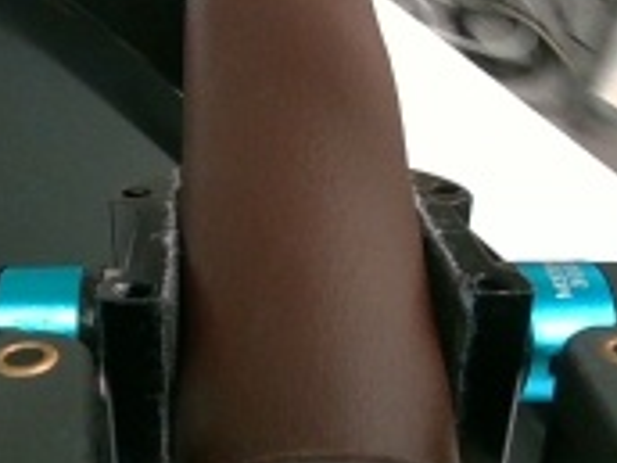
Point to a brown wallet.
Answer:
[306, 192]

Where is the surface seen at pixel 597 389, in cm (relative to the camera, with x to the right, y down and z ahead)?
(2.7, 1.5, 7.5)

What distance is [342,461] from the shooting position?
0.08 meters

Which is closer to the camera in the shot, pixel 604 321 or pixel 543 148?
pixel 604 321

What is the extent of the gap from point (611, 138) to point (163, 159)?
132.4cm

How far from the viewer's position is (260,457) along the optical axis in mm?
79

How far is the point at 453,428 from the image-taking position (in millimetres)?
89

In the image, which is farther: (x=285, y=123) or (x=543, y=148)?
(x=543, y=148)

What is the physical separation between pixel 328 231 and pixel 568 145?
0.24 meters

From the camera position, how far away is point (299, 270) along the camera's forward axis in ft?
0.30

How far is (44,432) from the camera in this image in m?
0.06

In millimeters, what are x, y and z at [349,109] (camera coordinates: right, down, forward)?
(5, -16, 107)

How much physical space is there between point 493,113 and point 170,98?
0.447ft

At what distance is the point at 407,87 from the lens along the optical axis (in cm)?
29.9

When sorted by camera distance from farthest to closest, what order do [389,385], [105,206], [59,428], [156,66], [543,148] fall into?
[543,148] > [156,66] > [105,206] > [389,385] > [59,428]

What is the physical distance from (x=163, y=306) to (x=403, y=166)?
0.142 ft

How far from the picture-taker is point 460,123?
29.8 cm

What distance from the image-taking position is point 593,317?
0.293 ft
